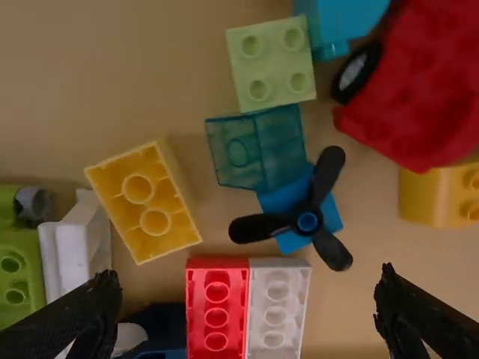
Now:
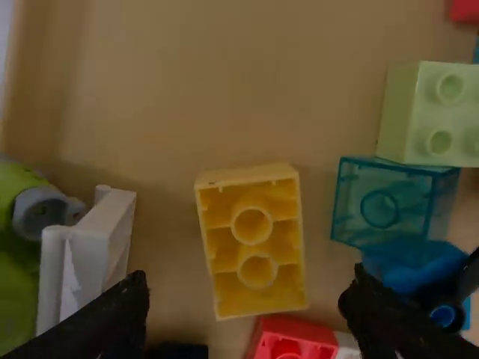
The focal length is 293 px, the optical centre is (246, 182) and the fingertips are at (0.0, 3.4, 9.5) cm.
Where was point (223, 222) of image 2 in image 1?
[121, 192]
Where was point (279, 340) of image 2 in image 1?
[206, 273]
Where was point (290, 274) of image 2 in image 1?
[185, 219]
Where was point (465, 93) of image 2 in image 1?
[265, 46]
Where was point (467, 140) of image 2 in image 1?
[283, 83]
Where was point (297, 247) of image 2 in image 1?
[177, 196]
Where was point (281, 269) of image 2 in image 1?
[173, 217]
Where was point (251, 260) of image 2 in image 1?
[148, 215]
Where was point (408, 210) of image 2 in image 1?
[251, 148]
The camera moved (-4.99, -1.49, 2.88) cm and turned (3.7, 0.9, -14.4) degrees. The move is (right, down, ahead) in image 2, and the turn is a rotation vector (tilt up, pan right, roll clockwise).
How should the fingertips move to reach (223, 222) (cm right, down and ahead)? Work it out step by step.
Same point in image 1: (121, 192)
Lens distortion: small
Without the rotation = (121, 192) rotated by (-3.7, -0.9, 14.4) degrees = (115, 179)
Disparity in x = 115 − 223 = -108 px
Pixels from centre = 115 − 246 = -131 px
Depth = (focal length × move right − pixels from centre × move ahead) ÷ disparity = (293 × (-4.99) − (-131) × 2.88) ÷ (-108) = (-1462.07 − (-377.28)) ÷ (-108) = -1084.79 ÷ (-108) = 10.0 cm
Right of the camera = (x − centre x) × depth ÷ focal length = (223 − 246) × 10.0 ÷ 293 = -0.8 cm
Down from the camera = (y − centre y) × depth ÷ focal length = (222 − 182) × 10.0 ÷ 293 = 1.4 cm
Offset = (right, down, depth) − fingertips = (-0.8, 1.4, 10.0) − (0.0, 3.4, 9.5) = (-0.8, -2.0, 0.5) cm
If I closed now, would that point be between the fingertips? maybe
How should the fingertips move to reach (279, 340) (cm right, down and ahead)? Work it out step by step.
Same point in image 1: (206, 273)
Lens distortion: small
Without the rotation = (206, 273) rotated by (-3.7, -0.9, 14.4) degrees = (176, 280)
Disparity in x = 176 − 279 = -103 px
Pixels from centre = 176 − 246 = -70 px
Depth = (focal length × move right − pixels from centre × move ahead) ÷ disparity = (293 × (-4.99) − (-70) × 2.88) ÷ (-103) = (-1462.07 − (-201.6)) ÷ (-103) = -1260.47 ÷ (-103) = 12.2 cm
Right of the camera = (x − centre x) × depth ÷ focal length = (279 − 246) × 12.2 ÷ 293 = 1.4 cm
Down from the camera = (y − centre y) × depth ÷ focal length = (340 − 182) × 12.2 ÷ 293 = 6.6 cm
Offset = (right, down, depth) − fingertips = (1.4, 6.6, 12.2) − (0.0, 3.4, 9.5) = (1.4, 3.2, 2.7) cm
If I closed now, would that point be between the fingertips? no
